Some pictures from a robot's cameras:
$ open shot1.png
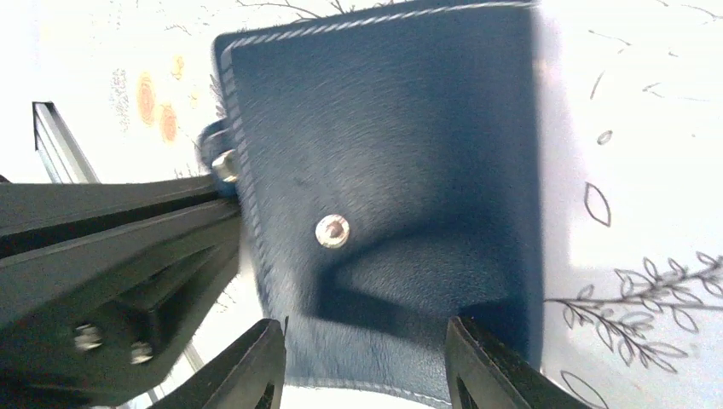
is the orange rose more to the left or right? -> left
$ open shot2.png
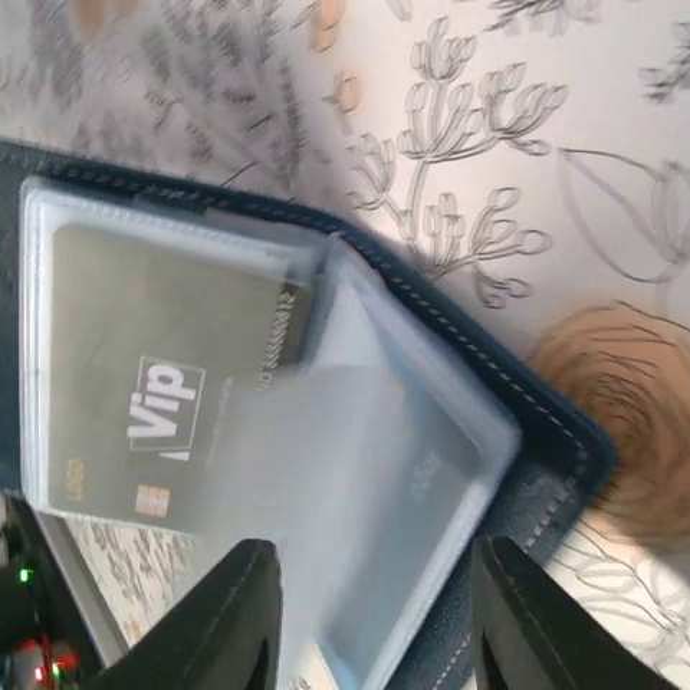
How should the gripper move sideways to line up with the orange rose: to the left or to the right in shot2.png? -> right
